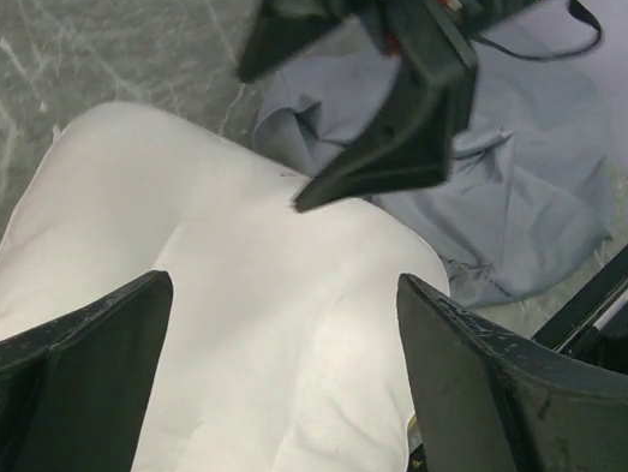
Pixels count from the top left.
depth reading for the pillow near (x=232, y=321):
13 inches
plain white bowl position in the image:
no plain white bowl visible
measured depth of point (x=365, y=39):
23 inches
